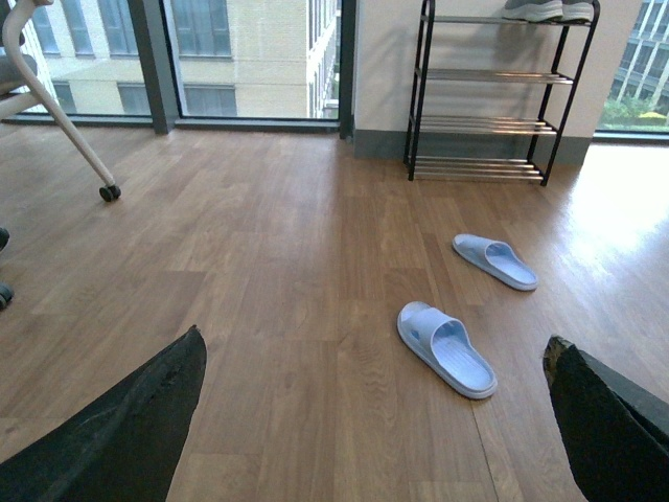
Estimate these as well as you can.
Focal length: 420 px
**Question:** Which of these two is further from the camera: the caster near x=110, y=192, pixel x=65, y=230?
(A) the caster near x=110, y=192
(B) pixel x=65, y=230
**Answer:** (A)

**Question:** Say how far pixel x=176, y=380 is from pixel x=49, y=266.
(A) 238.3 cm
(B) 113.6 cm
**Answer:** (B)

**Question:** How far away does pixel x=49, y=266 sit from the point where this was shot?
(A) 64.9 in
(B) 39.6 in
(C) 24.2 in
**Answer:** (B)

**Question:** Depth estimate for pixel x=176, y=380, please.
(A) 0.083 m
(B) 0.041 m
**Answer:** (A)

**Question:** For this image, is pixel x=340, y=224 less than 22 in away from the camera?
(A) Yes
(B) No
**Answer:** (B)

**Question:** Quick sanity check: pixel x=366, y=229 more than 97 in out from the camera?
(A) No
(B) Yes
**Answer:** (A)

